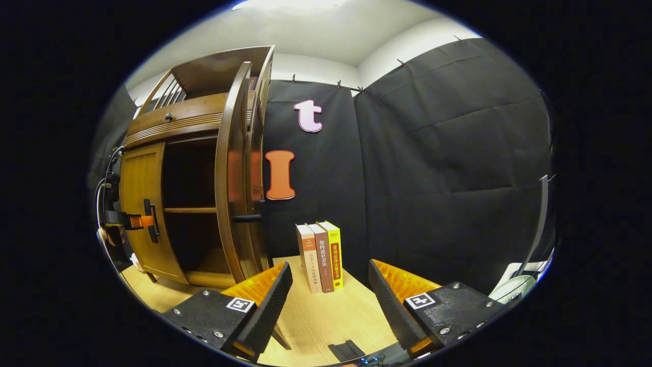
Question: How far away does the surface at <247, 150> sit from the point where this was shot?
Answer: 40.5 cm

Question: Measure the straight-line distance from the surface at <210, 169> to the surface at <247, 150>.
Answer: 51.1 cm

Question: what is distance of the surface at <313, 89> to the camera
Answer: 117.4 cm

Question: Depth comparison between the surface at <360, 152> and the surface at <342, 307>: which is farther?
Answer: the surface at <360, 152>

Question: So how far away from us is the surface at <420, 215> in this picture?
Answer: 78.4 cm

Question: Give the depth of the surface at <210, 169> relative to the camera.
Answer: 70.9 cm

